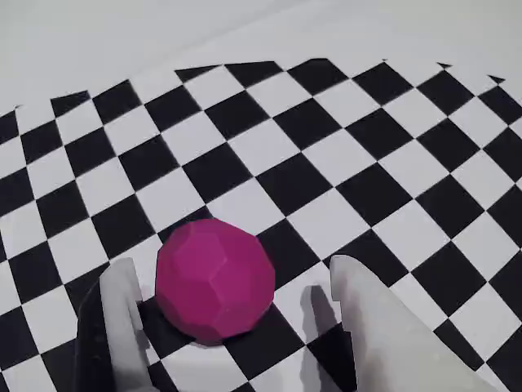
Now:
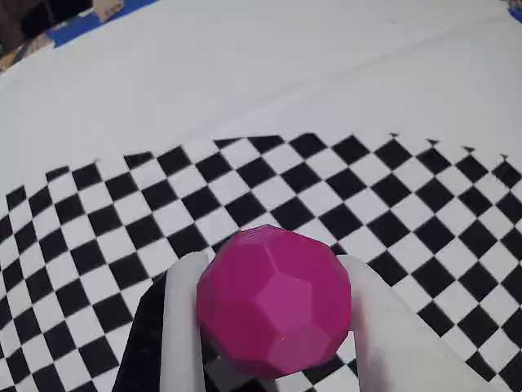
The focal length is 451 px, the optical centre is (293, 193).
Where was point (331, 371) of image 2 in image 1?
out of view
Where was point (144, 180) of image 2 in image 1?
[71, 131]
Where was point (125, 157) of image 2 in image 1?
[52, 100]
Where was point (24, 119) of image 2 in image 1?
out of view
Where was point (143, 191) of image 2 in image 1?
[66, 147]
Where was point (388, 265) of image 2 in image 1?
[454, 266]
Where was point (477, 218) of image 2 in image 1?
out of view
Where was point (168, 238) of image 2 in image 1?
[94, 218]
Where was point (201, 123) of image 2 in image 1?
[161, 50]
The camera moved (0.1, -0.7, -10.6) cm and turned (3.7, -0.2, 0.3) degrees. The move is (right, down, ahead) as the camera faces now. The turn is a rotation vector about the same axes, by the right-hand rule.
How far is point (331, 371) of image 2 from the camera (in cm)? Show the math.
Match in image 1: out of view, so can't triangulate
Depth by eye ≈ 20.5 cm
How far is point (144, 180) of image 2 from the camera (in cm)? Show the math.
Match in image 1: (71, 131)
Lens distortion: too large to triangulate
Depth by eye ≈ 28.0 cm
